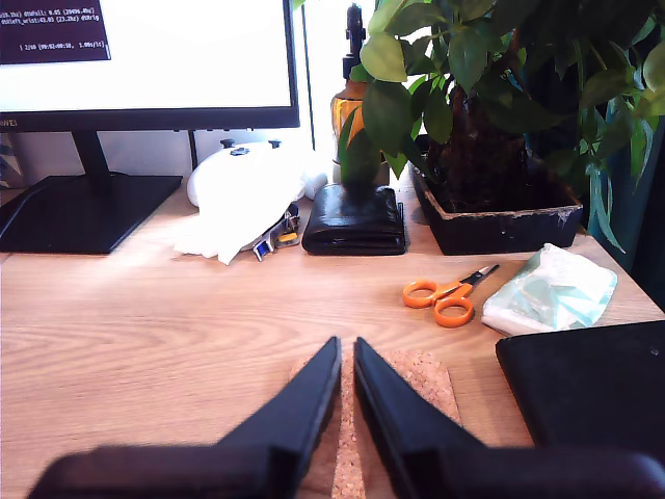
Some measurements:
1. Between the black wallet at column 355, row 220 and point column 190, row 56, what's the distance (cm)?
Approximately 19.6 cm
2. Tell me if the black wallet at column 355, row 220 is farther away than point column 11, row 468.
Yes
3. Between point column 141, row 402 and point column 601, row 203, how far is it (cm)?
Approximately 41.8 cm
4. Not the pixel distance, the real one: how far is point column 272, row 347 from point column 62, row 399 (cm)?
Approximately 13.3 cm
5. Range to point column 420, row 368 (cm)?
Approximately 30.5 cm
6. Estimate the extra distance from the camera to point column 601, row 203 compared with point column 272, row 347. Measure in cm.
Approximately 11.3 cm
